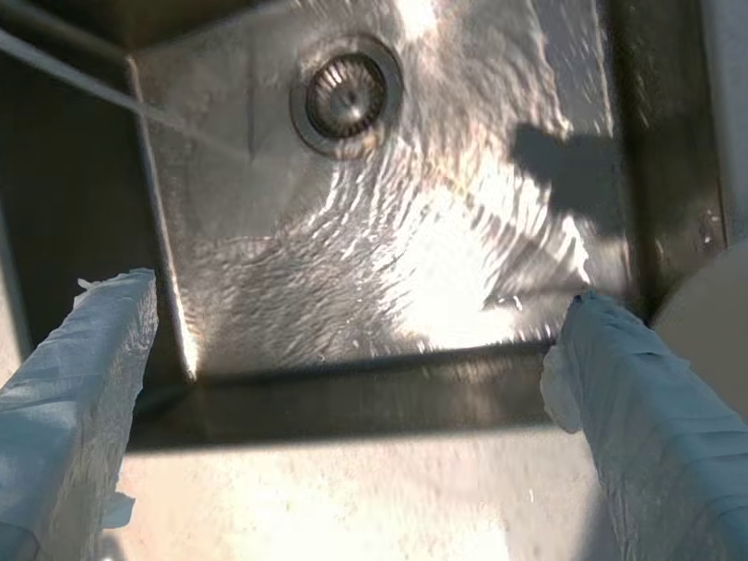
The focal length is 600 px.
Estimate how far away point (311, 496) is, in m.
0.427
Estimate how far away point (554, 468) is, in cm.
35.6
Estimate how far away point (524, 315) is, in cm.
56.1
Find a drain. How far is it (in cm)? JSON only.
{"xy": [348, 89], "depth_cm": 59.6}
